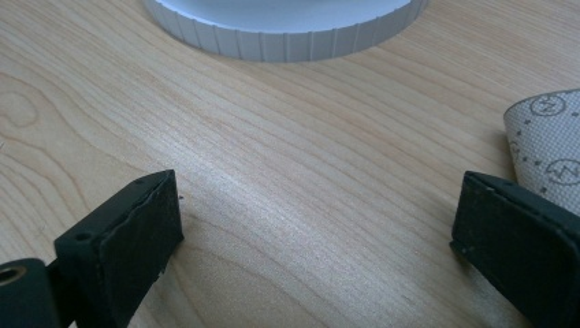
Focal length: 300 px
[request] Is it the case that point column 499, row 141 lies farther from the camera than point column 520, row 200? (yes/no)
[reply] yes
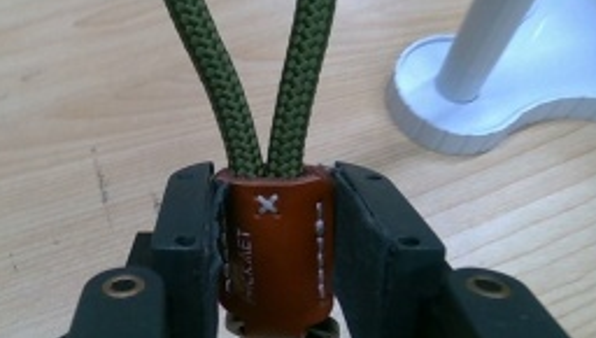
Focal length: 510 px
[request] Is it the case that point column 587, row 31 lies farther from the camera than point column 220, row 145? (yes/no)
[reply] yes
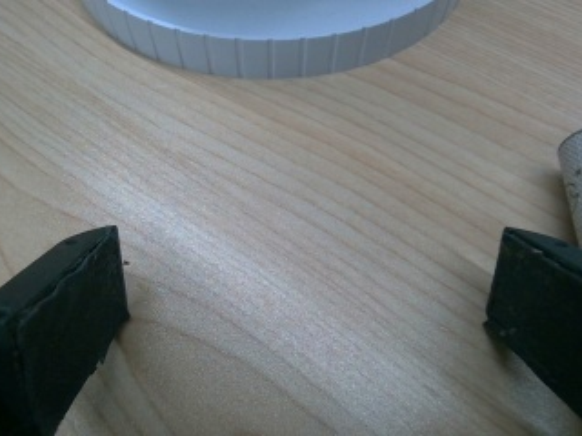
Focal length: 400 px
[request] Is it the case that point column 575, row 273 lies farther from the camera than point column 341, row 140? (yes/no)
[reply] no
